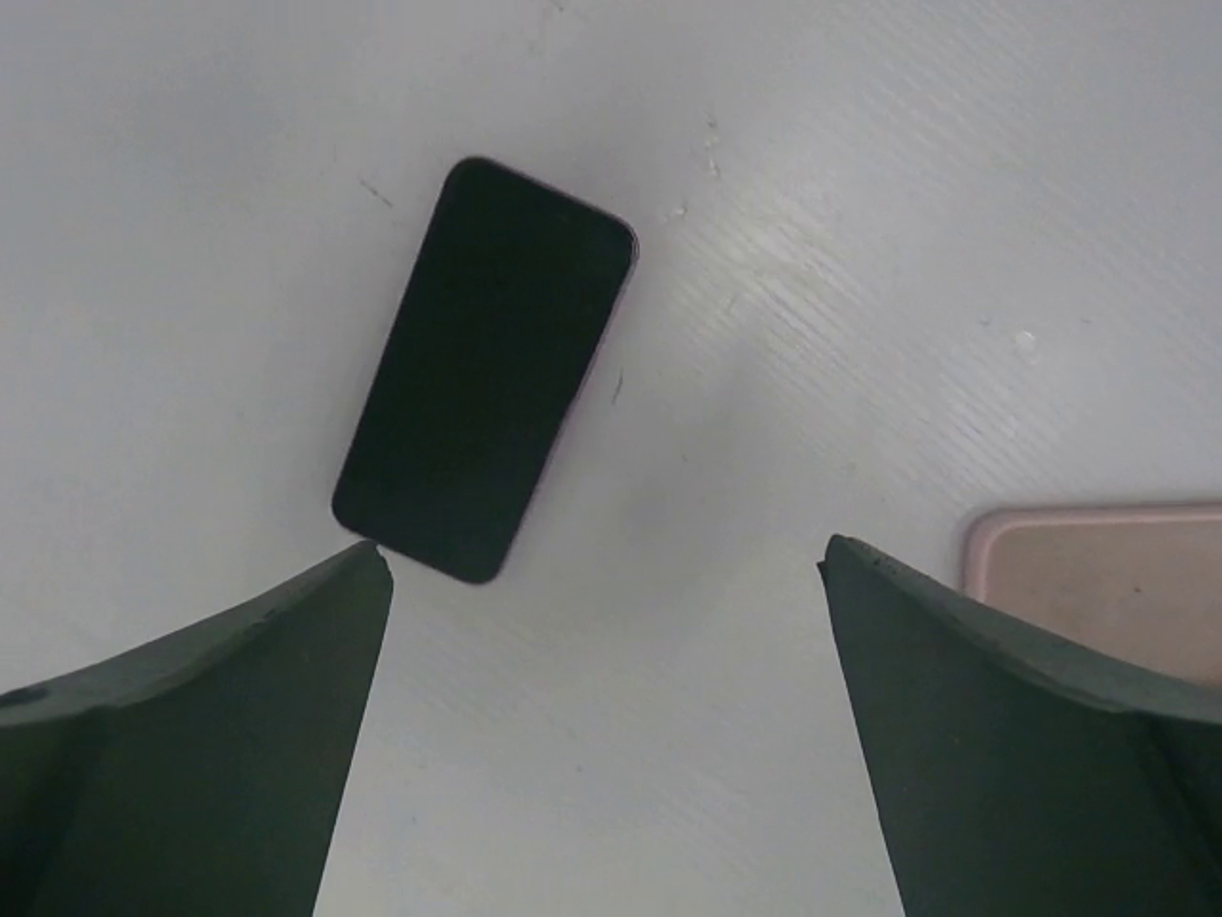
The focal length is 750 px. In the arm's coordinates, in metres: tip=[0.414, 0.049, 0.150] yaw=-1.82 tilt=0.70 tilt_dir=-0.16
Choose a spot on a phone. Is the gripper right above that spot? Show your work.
Phone: at (520, 276)
Spot straight below the gripper: (635, 447)
Offset right in the picture ≈ -0.041 m
Offset up in the picture ≈ 0.063 m
Picture right, in the arm's axes = (cos(yaw), sin(yaw)) = (cos(-1.82), sin(-1.82)) = (-0.247, -0.969)
Picture up, in the arm's axes = (-sin(yaw), cos(yaw)) = (0.969, -0.247)
Move = offset right × picture right + offset up × picture up = -0.041 × (-0.247, -0.969) + 0.063 × (0.969, -0.247) = (0.071, 0.024) m
Target = tip + move = (0.414, 0.049) + (0.071, 0.024) = (0.485, 0.073) m
Length of the move = √(0.071² + 0.024²) = 0.075 m
Lined up (within 0.02 m)? 0.075 ≥ 0.02, so no
